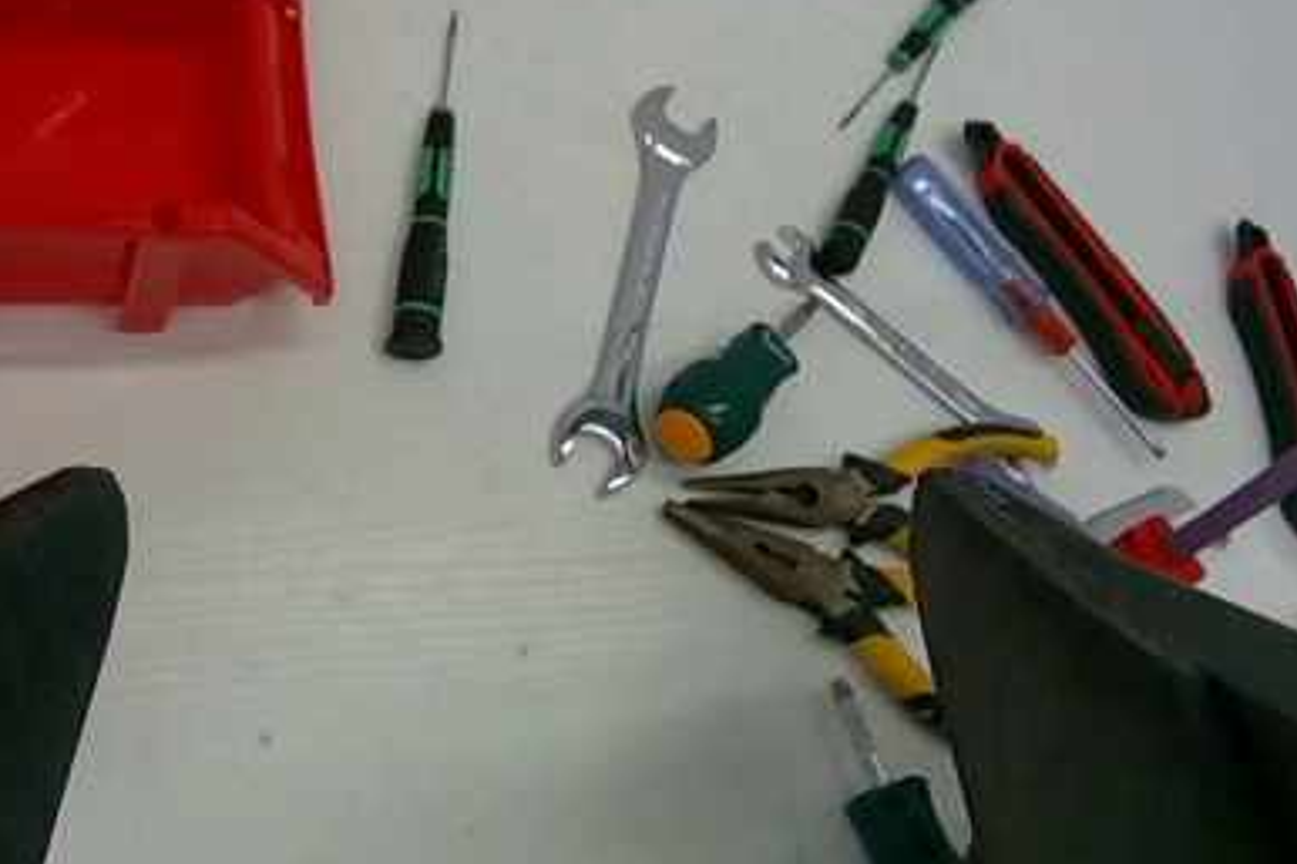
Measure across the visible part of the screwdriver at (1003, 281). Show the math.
Actual size: about 16.3 cm
Endpoints: (904, 166), (1154, 456)
Size in pixels = sqrt((1154 - 904)^2 + (456 - 166)^2) = 383 px
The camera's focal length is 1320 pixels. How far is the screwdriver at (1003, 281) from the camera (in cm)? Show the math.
Distance from the camera = focal length * actual size / size in pixels = 1320 * 16.3 / 383 = 56.2 cm
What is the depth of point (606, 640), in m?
0.433
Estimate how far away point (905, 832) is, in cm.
42.5
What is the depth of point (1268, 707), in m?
0.077
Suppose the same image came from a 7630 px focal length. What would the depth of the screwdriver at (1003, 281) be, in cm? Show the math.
Distance from the camera = focal length * actual size / size in pixels = 7630 * 16.3 / 383 = 324.7 cm
